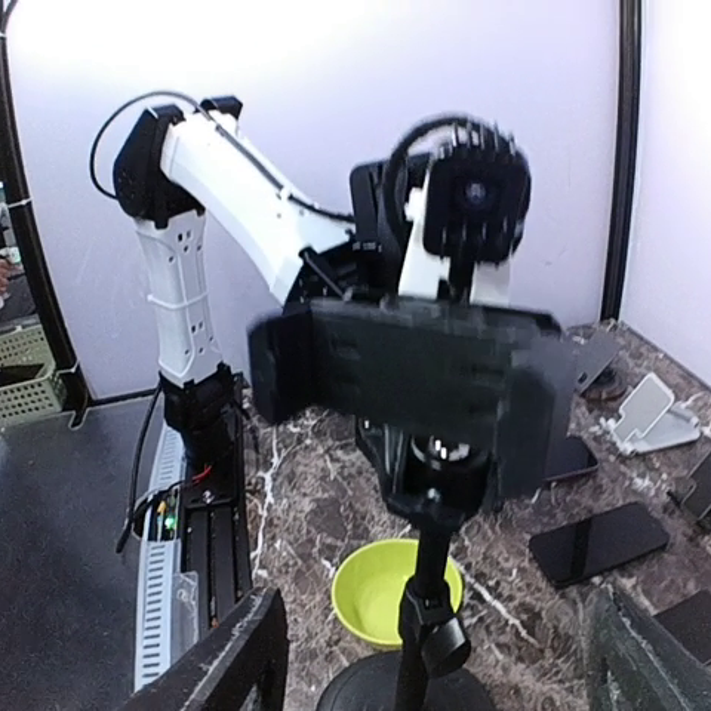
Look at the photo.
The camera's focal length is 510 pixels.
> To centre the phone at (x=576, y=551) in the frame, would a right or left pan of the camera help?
right
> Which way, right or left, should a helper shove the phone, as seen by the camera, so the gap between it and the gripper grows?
right
